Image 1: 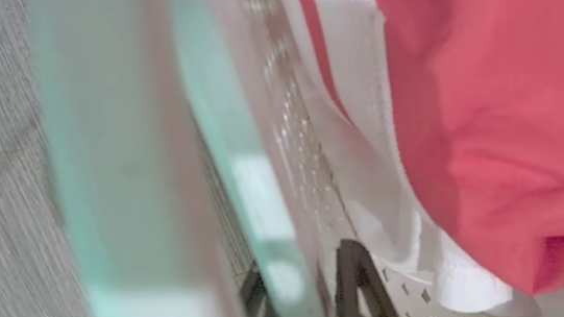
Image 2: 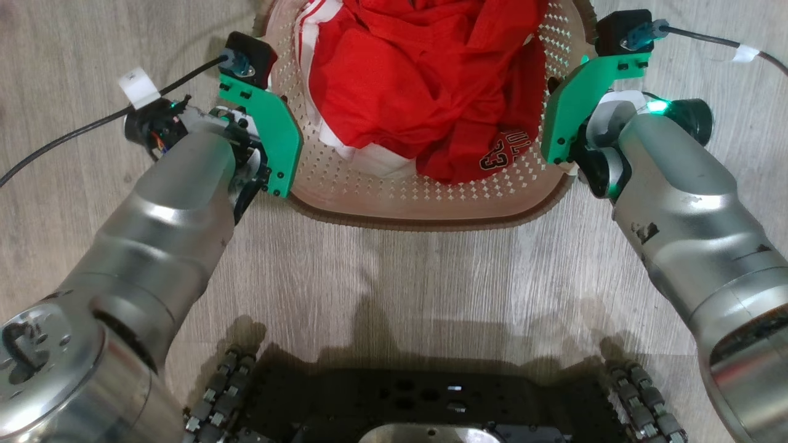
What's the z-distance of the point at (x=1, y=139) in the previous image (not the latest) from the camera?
about 10.2 inches
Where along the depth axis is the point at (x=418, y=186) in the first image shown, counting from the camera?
about 5.4 inches
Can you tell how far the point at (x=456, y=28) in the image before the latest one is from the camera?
about 5.1 inches
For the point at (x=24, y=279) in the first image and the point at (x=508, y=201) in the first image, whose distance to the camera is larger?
the point at (x=24, y=279) in the first image
